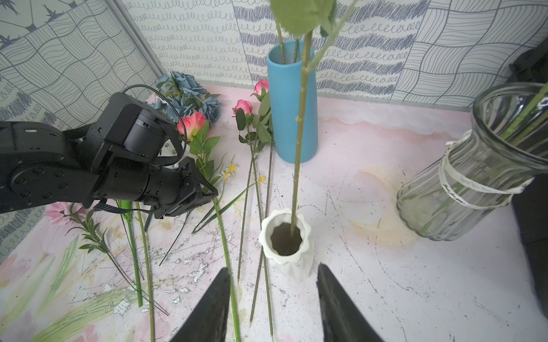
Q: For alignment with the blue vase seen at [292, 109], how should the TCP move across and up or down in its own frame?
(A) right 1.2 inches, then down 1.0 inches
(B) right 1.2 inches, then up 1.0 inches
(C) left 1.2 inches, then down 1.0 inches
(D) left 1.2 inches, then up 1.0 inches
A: B
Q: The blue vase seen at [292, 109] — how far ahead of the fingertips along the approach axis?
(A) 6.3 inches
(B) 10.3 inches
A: B
